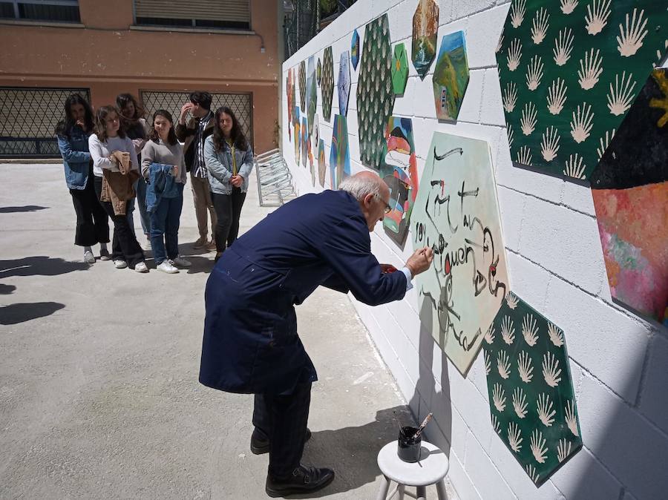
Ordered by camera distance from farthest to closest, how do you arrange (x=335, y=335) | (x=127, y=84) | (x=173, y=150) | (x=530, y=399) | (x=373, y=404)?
(x=127, y=84), (x=173, y=150), (x=335, y=335), (x=373, y=404), (x=530, y=399)

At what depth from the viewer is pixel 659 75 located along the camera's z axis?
44.5 inches

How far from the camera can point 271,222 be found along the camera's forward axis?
6.94 ft

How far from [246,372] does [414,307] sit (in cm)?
118

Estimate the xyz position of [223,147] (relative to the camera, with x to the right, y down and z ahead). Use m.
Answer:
(-1.14, -1.05, 5.08)

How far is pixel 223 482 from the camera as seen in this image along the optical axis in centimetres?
248

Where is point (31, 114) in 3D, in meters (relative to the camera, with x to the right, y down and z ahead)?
(-8.60, -3.85, 14.11)

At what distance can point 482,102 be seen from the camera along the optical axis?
1.99 meters

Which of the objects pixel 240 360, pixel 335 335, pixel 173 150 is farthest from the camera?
pixel 173 150

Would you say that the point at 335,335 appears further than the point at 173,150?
No

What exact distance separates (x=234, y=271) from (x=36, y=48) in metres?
14.3

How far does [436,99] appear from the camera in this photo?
2.42m

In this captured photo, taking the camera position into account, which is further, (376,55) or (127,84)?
(127,84)

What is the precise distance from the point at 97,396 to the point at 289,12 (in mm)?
13226

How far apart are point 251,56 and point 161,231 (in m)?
10.2

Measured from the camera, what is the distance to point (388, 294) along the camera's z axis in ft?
6.55

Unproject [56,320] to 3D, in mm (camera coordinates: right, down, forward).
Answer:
(-2347, 600, 4199)

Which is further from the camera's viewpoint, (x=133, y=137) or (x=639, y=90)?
(x=133, y=137)

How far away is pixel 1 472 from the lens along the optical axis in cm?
250

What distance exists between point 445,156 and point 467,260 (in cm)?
52

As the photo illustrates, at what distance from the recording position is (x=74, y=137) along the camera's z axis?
16.4 ft

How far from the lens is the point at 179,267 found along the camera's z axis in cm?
557

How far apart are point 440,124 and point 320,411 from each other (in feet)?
5.99
